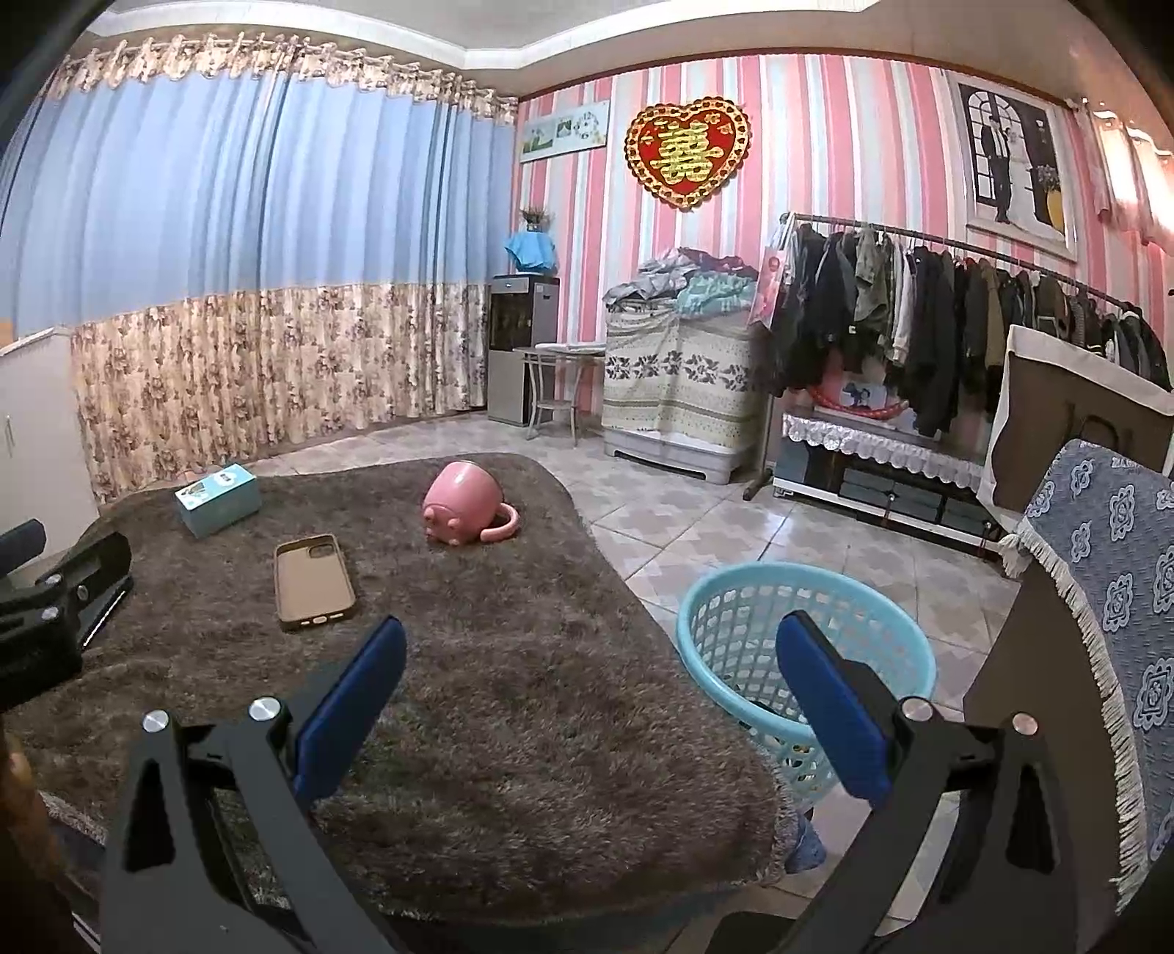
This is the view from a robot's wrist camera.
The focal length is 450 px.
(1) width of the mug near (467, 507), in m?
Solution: 0.091 meters
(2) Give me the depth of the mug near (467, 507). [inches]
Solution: 17.7 inches
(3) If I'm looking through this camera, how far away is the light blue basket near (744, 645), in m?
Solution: 0.473 meters
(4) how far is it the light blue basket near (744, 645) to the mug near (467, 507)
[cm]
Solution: 34.2 centimeters
